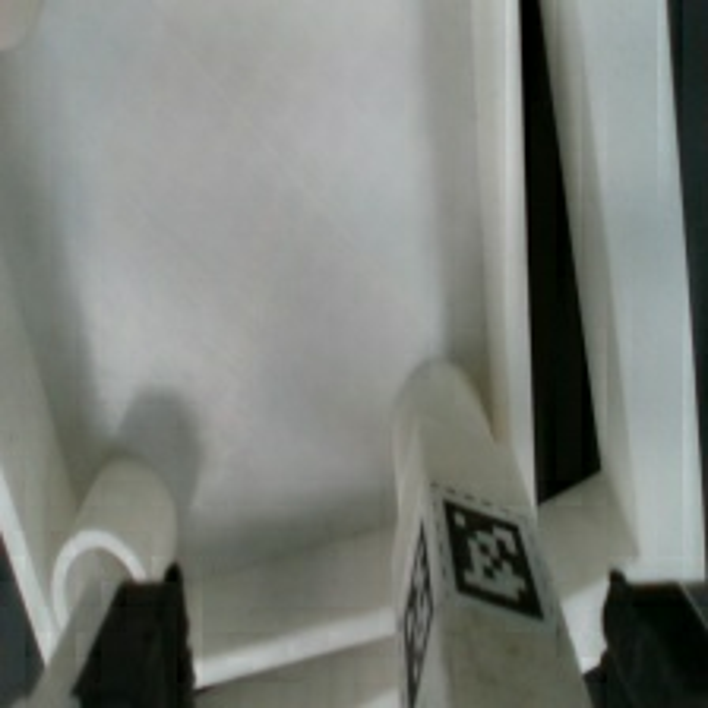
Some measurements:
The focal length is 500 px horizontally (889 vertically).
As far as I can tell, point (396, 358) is 172 millimeters from the camera.
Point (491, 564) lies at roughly 118 millimeters from the camera.
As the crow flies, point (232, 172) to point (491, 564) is 101 millimeters.
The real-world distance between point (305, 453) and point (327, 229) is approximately 48 millimeters.
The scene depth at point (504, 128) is 141 millimeters.
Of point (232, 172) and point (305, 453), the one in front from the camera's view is point (232, 172).
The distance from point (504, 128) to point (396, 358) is 56 millimeters.
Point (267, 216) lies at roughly 160 millimeters from the camera.
